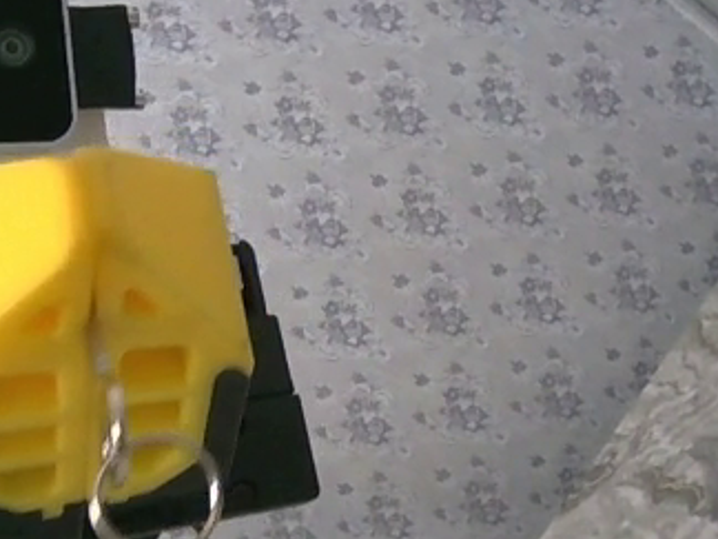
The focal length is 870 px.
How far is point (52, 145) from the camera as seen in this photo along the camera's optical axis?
192mm

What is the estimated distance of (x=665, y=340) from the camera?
781 millimetres

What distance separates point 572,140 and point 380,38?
18.8 centimetres

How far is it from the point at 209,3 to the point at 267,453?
61.5 centimetres

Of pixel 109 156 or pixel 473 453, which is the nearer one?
pixel 109 156

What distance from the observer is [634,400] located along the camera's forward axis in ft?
2.320

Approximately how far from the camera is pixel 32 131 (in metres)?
0.190

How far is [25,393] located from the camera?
12.1 cm

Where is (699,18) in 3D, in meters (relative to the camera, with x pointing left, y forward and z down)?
(-0.296, 0.780, -0.216)

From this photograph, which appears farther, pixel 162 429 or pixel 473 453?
pixel 473 453

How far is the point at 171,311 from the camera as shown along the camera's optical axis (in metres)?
0.118

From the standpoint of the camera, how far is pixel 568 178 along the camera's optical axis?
2.527ft

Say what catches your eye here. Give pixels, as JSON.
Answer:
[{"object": "silver key ring", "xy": [156, 493]}]

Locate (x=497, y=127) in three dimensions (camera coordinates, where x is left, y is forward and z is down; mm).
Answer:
(-119, 762, -120)

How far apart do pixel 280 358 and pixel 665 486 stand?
475 mm

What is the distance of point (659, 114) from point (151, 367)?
73.3cm

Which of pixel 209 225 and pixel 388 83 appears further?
pixel 388 83

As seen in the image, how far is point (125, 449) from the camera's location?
13.5cm
